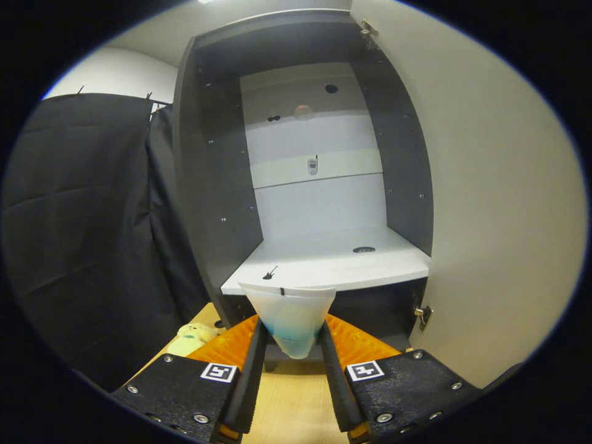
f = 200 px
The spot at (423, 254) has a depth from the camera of 0.30 m.
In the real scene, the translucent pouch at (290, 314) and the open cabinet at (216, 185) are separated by 0.31 m, point to point.
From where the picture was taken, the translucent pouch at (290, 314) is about 0.11 m away.
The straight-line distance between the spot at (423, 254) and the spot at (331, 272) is 0.17 m.
